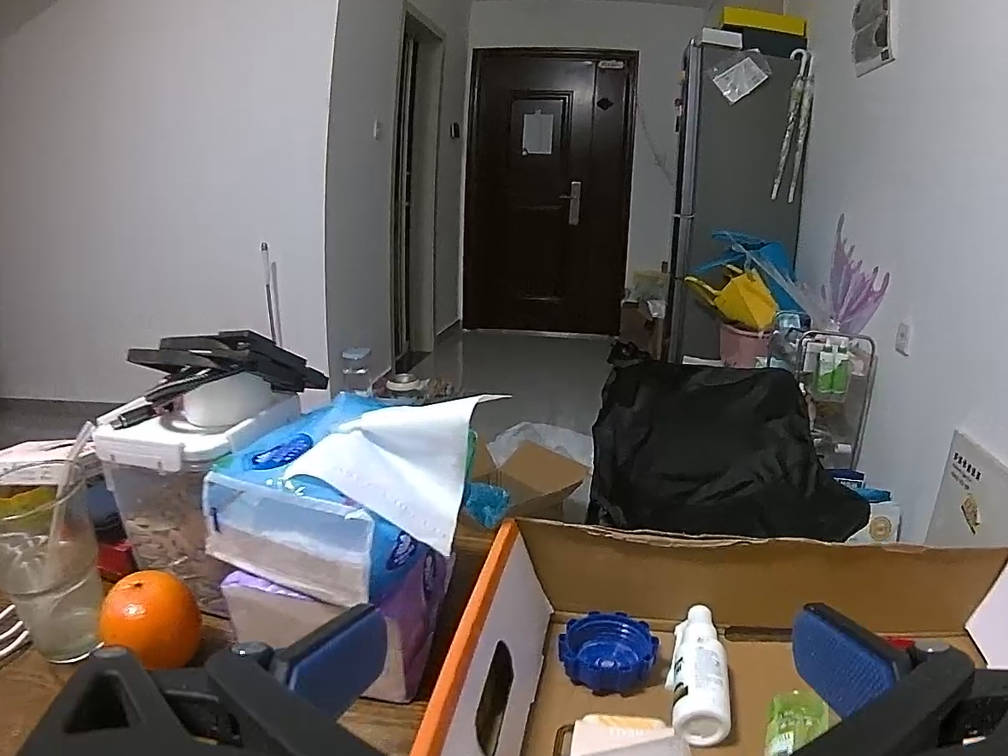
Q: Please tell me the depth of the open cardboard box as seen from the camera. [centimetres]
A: 36.6 cm.
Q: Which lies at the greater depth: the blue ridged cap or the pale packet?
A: The blue ridged cap.
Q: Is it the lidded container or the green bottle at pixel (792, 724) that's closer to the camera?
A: The green bottle.
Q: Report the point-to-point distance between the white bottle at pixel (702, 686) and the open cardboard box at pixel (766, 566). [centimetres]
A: 9.5 cm.
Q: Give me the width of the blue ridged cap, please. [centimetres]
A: 5.4 cm.
